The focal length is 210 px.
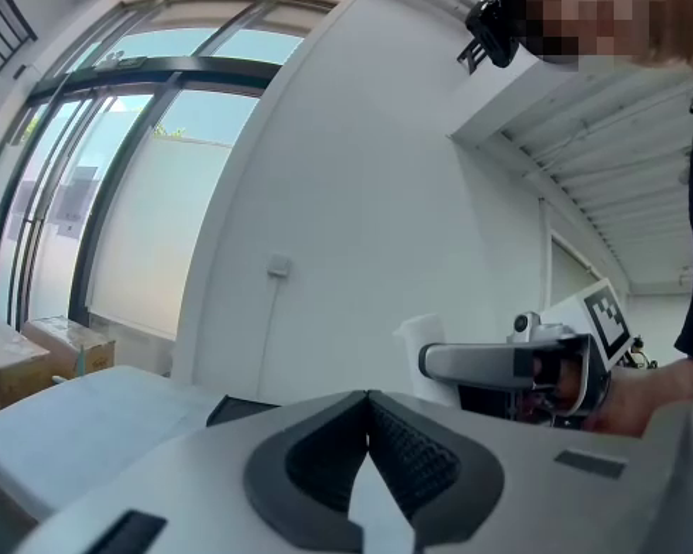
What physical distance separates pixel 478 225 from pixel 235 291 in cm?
142.8

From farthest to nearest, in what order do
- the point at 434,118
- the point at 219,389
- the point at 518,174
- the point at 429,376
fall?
the point at 518,174, the point at 434,118, the point at 219,389, the point at 429,376

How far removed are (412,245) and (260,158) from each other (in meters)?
0.871

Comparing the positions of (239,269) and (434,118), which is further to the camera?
(434,118)

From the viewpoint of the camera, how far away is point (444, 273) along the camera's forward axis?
1.116m

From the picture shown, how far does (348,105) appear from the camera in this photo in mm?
1080

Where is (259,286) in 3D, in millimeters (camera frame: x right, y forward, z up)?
(-374, 889, -37)

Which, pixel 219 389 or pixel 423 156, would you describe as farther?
pixel 423 156

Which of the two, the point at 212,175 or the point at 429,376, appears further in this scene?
the point at 212,175

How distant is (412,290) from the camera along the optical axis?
3.460 ft

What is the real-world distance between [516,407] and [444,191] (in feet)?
4.277

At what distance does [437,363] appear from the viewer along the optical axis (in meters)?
0.130

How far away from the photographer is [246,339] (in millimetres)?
850

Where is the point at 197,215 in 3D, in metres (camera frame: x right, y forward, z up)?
(-0.900, 1.141, 0.377)

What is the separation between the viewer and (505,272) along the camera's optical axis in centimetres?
125.4

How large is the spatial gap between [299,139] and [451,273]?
109.5 centimetres

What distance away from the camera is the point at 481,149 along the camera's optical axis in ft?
4.281

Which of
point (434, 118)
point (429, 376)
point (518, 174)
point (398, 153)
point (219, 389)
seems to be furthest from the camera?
point (518, 174)

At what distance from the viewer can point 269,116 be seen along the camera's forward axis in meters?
0.960

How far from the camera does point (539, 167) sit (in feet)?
4.368

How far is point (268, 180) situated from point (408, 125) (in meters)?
0.927

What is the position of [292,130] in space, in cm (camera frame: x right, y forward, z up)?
(-28.9, 99.0, 76.2)

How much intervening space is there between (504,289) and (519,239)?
45.7 cm
